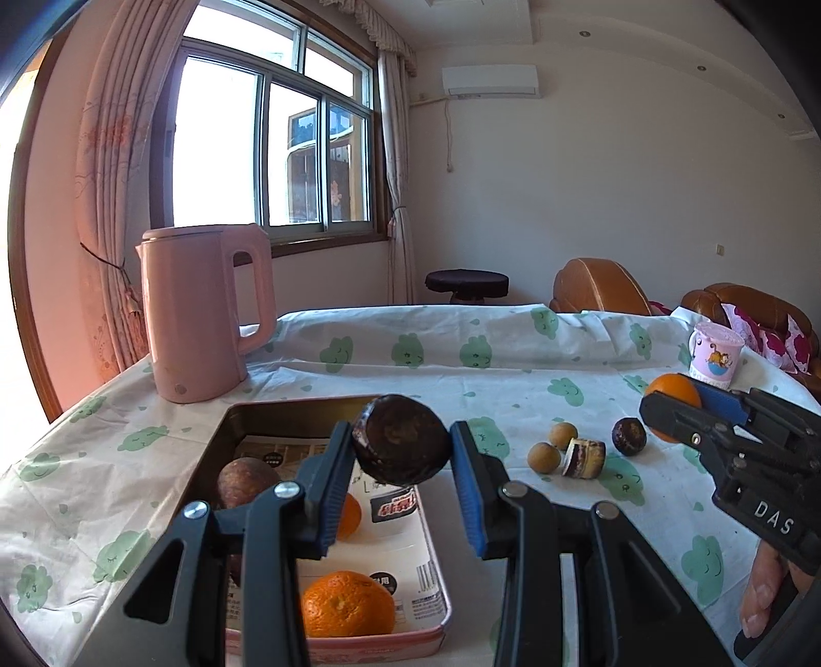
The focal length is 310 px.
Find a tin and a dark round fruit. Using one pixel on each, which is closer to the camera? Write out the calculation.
Tin: pixel (226, 426), depth ≈ 23.1 cm
Dark round fruit: pixel (398, 445), depth ≈ 10.3 cm
Compare the depths: 10.3 < 23.1
Closer: dark round fruit
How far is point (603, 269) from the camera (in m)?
1.244
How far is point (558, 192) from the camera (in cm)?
201.8
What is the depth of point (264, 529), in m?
0.060
